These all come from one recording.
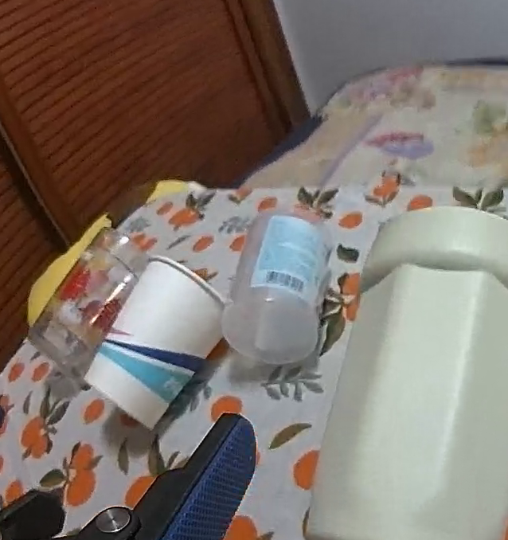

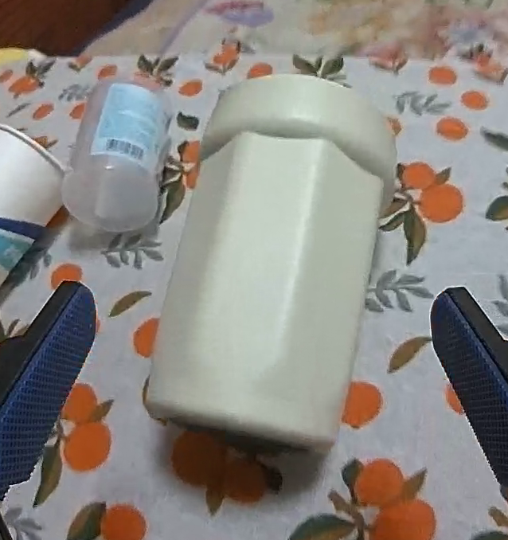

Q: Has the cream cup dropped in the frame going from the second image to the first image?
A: yes
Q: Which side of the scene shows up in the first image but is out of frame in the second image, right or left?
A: left
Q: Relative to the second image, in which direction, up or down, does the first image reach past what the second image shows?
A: up
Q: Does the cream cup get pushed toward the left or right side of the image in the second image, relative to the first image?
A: left
